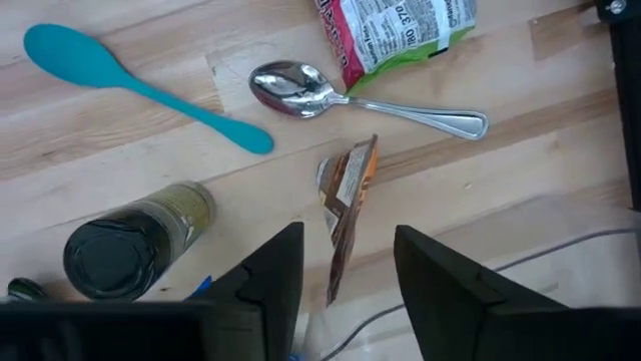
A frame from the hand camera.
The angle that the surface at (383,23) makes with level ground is 2 deg.
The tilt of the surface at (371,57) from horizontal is 36 deg.
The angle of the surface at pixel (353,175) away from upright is 12 deg.
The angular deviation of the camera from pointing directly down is 10 deg.
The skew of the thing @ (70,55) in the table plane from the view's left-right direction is 22 deg.
